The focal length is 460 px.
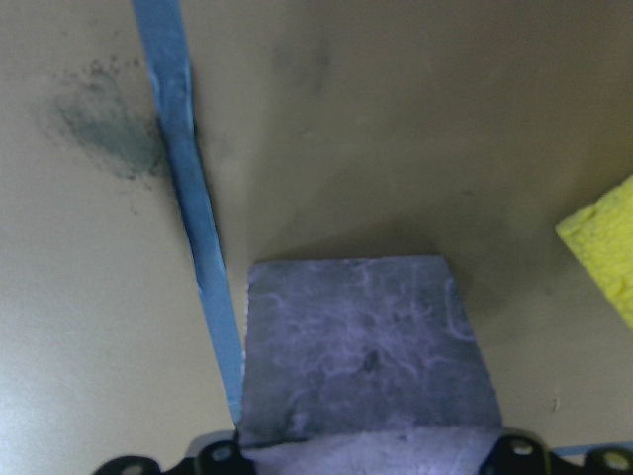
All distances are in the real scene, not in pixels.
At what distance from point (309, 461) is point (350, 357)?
0.03m

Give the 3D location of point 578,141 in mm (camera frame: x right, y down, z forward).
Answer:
(70, -26, 125)

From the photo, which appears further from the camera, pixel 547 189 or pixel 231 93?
pixel 547 189

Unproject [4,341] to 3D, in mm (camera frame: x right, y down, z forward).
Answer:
(-112, 38, 160)

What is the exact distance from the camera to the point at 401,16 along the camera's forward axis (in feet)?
0.34

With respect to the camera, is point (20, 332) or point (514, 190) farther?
point (20, 332)

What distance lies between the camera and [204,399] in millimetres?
187

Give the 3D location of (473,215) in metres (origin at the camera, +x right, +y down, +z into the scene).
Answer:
(0.046, -0.006, 0.139)

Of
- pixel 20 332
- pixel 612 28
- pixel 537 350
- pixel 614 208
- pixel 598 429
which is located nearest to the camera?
pixel 612 28

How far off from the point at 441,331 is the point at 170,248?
83 millimetres

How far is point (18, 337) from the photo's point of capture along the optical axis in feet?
0.52

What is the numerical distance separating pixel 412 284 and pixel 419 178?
0.101 feet

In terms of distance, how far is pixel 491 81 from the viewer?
4.48 inches

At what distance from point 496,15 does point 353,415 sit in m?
0.10

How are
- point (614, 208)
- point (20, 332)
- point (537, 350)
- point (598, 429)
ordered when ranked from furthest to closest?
point (598, 429), point (537, 350), point (20, 332), point (614, 208)

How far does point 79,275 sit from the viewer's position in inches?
5.65

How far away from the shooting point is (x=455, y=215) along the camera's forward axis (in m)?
0.14

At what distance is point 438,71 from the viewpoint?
111 millimetres

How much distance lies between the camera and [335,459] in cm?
10.4

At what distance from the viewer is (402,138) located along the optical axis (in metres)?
0.12

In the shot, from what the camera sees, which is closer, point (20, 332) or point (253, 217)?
point (253, 217)

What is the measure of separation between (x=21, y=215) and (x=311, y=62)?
0.09 m
